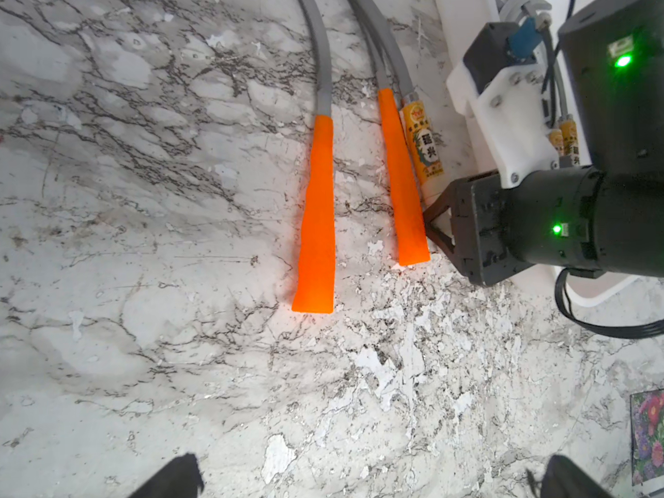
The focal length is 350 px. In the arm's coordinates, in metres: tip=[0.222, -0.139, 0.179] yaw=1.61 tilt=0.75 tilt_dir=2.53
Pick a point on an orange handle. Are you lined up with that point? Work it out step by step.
Orange handle: pixel (314, 289)
Spot straight below the gripper: (243, 375)
Error right in the image ~ 0.045 m
Error up in the image ~ 0.057 m
Image right, in the arm's axes = (cos(yaw), sin(yaw)) = (cos(1.61), sin(1.61)) = (-0.039, 0.999)
Image up, in the arm's axes = (-sin(yaw), cos(yaw)) = (-0.999, -0.039)
Move = error right * image right + error up * image up = 0.045 * (-0.039, 0.999) + 0.057 * (-0.999, -0.039) = (-0.059, 0.043) m
New position = tip + move = (0.222, -0.139) + (-0.059, 0.043) = (0.163, -0.096) m
Distance to move = sqrt((-0.059)**2 + 0.043**2) = 0.073 m
Lined up (within 0.02 m)? 0.073 >= 0.02, so no
